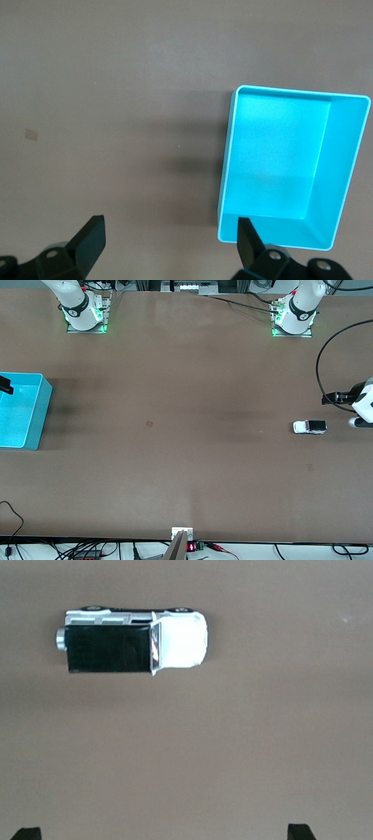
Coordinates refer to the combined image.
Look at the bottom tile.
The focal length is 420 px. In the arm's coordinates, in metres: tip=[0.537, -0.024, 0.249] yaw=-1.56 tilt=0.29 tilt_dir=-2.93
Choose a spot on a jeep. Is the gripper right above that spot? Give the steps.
Jeep: at (134, 640)
Where the gripper would land: (166, 655)
Offset right in the image ~ -0.027 m
Offset up in the image ~ 0.019 m
Image right, in the arm's axes = (cos(yaw), sin(yaw)) = (cos(-1.56), sin(-1.56)) = (0.011, -1.000)
Image up, in the arm's axes = (-sin(yaw), cos(yaw)) = (1.000, 0.011)
Move = offset right * image right + offset up * image up = -0.027 * (0.011, -1.000) + 0.019 * (1.000, 0.011) = (0.019, 0.027) m
New position = tip + move = (0.537, -0.024) + (0.019, 0.027) = (0.556, 0.003) m
Distance to move = sqrt(0.019**2 + 0.027**2) = 0.033 m
Lined up (within 0.02 m)? 0.033 >= 0.02, so no
